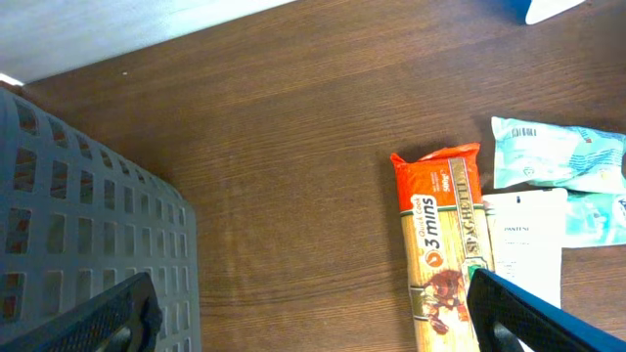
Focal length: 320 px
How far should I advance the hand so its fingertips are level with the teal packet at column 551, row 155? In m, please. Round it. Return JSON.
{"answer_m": 0.23}
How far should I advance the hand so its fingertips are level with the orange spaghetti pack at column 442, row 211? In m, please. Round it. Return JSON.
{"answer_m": 0.20}
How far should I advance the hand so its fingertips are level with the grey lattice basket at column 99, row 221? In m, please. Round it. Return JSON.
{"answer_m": 0.12}
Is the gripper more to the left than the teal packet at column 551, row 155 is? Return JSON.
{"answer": true}
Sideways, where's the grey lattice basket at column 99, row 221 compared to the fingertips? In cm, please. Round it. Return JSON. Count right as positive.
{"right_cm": -16}
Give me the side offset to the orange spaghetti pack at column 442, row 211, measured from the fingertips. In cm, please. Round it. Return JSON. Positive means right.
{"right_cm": 13}
